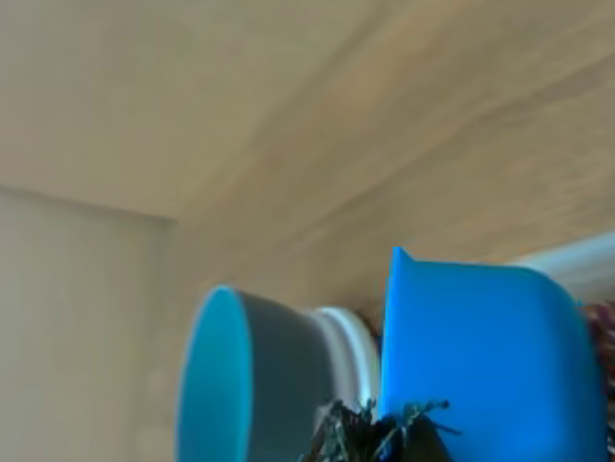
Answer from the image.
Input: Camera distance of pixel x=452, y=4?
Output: 42.7 centimetres.
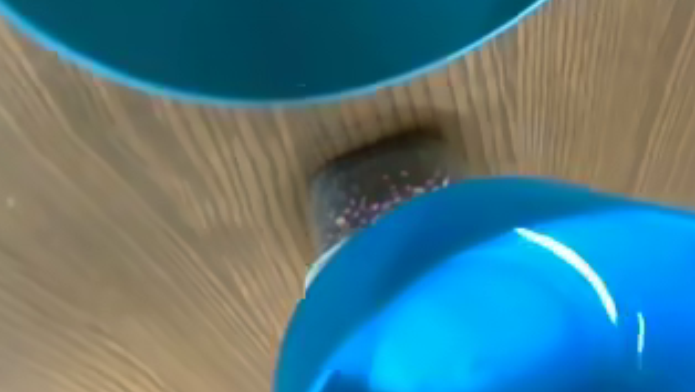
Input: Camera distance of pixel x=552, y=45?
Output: 37.0 centimetres.
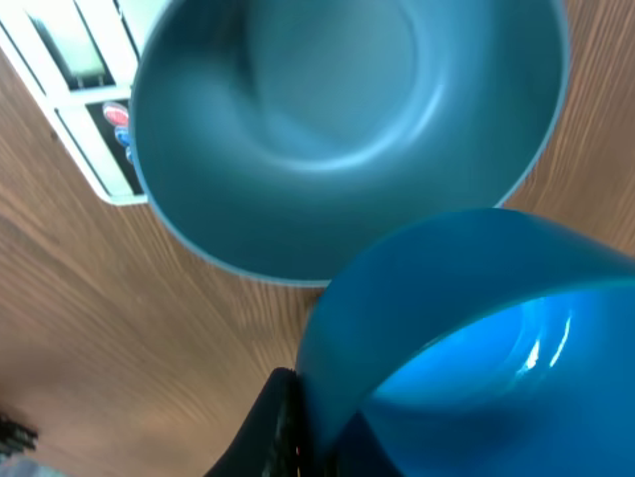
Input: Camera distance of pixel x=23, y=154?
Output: 25.6 centimetres.
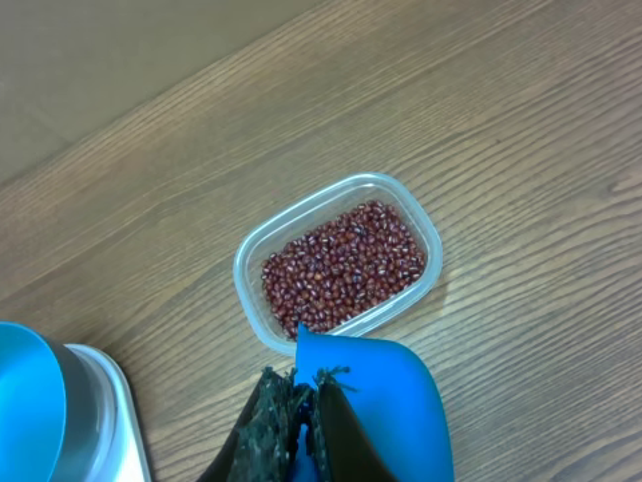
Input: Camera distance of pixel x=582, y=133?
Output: 41.2 centimetres.
